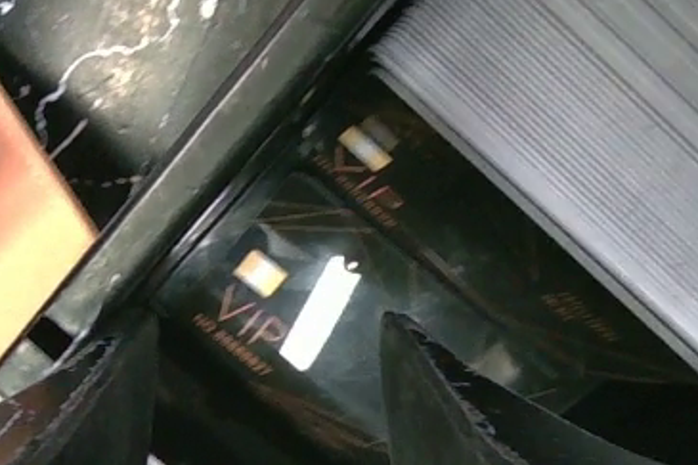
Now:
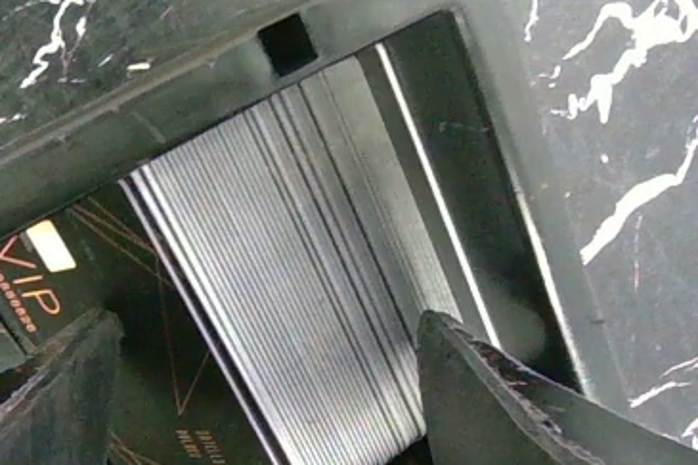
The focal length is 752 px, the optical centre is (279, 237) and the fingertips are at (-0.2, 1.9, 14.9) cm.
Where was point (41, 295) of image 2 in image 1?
[383, 192]
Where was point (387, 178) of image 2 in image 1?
out of view
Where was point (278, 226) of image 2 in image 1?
[562, 60]
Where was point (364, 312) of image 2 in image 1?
out of view
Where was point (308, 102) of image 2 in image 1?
out of view
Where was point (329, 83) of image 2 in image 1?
out of view
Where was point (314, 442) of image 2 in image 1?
[689, 290]
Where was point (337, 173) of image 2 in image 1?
out of view
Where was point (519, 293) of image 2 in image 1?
out of view
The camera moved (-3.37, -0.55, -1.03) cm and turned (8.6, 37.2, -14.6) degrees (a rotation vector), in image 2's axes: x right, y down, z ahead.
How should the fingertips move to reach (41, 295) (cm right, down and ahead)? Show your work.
In image 1: (383, 192)
Lens distortion: small
Without the rotation = (383, 192) rotated by (-8.6, -37.2, 14.6) degrees = (-145, 271)
Parallax in x = -145 - 41 = -186 px
Pixels from centre = -145 - 279 = -424 px
Depth = (focal length * move right - pixels from centre * move ahead) / parallax = (752 * (-3.37) - (-424) * (-1.03)) / (-186) = (-2534.24 - 436.72) / (-186) = -2970.96 / (-186) = 16.0 cm
Right of the camera = (x - centre x) * depth / focal length = (41 - 279) * 16.0 / 752 = -5.1 cm
Down from the camera = (y - centre y) * depth / focal length = (295 - 237) * 16.0 / 752 = 1.2 cm
From the fingertips = (right, down, depth) - fingertips = (-5.1, 1.2, 16.0) - (-0.2, 1.9, 14.9) = (-4.9, -0.7, 1.1) cm
If I closed now, would that point be between the fingertips? maybe
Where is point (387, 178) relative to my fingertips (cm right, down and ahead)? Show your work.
In image 1: out of view, so can't triangulate
Depth: about 14.5 cm
Right of the camera = (x - centre x) * depth / focal length = (387 - 279) * 14.5 / 752 = 2.1 cm
Down from the camera = (y - centre y) * depth / focal length = (178 - 237) * 14.5 / 752 = -1.1 cm
From the fingertips = (right, down, depth) - fingertips = (2.1, -1.1, 14.5) - (-0.2, 1.9, 14.9) = (2.3, -3.0, -0.4) cm
If I closed now, would that point be between the fingertips? no
